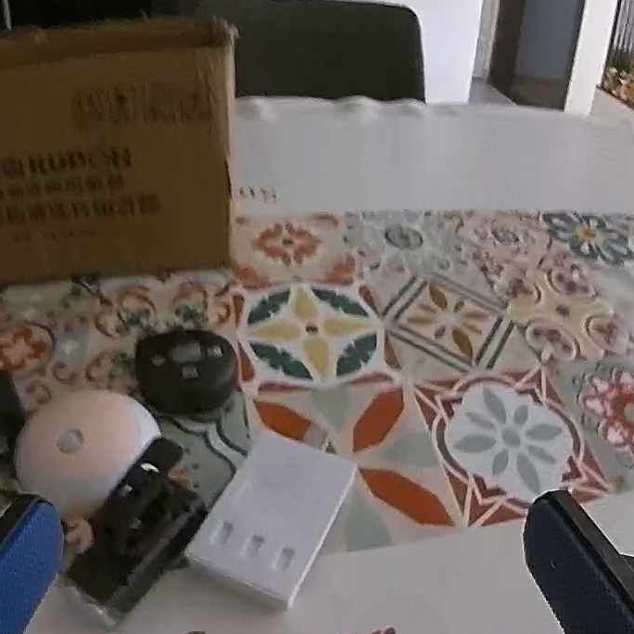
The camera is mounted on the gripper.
Would it be wrong to call the open cardboard box near (61, 161) the smaller one compared with the black round gadget?
=> yes
If each had a box made to fit it snugly and you swapped their boxes, which would rattle around loosely, the black round gadget or the open cardboard box near (61, 161)?
=> the black round gadget
